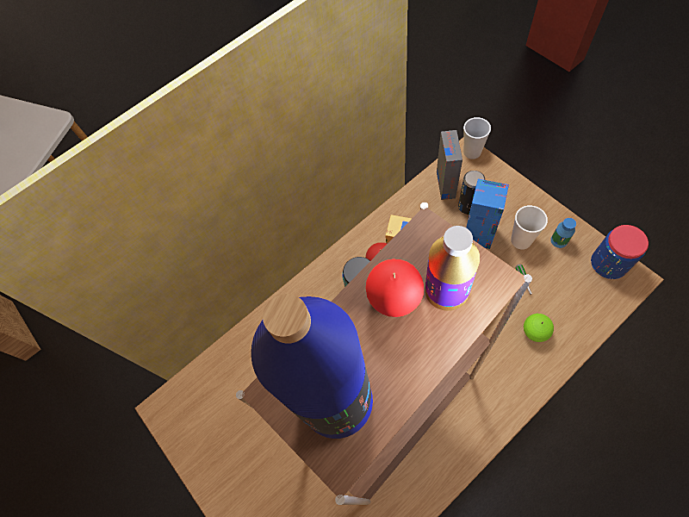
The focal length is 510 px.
The estimated depth of the box near (449, 165) from the camera is 1.24 m.
In this photo, of the surface at (431, 148) and the can near (468, 190), the one closer to the camera is the can near (468, 190).
As the crow flies, the bottle near (563, 233) to the surface at (340, 473) is 0.90 m.
Of the surface at (649, 46) and the jar near (619, 252), the more remote from the camera is the surface at (649, 46).
For the surface at (650, 244) versus the bottle near (563, 233), the deeper object is the surface at (650, 244).
Of the pair the surface at (579, 208) and the surface at (475, 367), the one farther out is the surface at (579, 208).
The photo places the surface at (340, 473) at a depth of 0.58 m.
